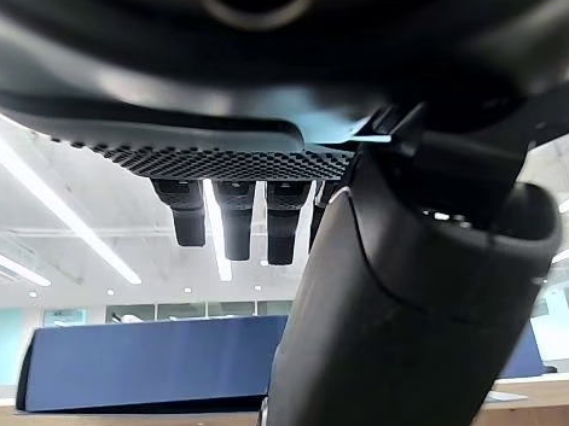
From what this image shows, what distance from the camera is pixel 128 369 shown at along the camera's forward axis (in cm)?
16.2

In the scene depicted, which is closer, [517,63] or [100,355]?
[517,63]

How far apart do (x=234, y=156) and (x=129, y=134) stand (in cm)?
2.6

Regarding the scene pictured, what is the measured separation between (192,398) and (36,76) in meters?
0.156

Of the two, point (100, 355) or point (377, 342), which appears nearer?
point (377, 342)

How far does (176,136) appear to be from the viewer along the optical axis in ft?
0.206

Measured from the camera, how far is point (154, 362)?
0.166m

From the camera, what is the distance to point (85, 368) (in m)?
0.159

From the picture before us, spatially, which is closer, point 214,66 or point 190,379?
point 214,66

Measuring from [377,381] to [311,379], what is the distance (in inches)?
0.43

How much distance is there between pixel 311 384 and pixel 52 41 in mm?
61

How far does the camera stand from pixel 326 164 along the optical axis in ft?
0.289

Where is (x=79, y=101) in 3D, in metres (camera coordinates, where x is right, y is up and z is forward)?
(-0.030, 0.016, 0.053)

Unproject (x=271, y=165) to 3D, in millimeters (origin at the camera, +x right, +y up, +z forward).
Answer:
(-3, 11, 90)

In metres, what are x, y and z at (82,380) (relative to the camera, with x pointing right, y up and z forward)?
(-0.093, -0.077, 0.157)

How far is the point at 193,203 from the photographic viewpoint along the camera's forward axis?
0.150 metres

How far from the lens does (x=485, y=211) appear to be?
53 millimetres

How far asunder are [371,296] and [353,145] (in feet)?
0.108

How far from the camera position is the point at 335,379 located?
5.5 cm

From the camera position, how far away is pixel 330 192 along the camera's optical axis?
11.1cm
